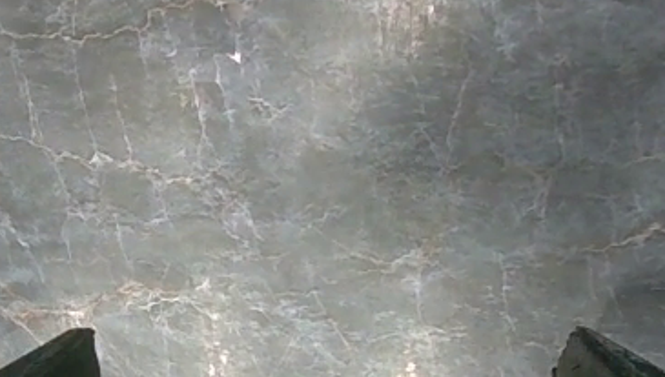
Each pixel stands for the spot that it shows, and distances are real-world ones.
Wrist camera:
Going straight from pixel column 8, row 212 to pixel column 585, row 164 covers 167 millimetres.
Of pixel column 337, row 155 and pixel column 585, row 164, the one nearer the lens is pixel column 585, row 164.
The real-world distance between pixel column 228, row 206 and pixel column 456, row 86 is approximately 67 millimetres.
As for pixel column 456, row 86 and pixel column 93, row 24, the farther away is pixel column 93, row 24.
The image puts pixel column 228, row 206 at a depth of 189 millimetres.
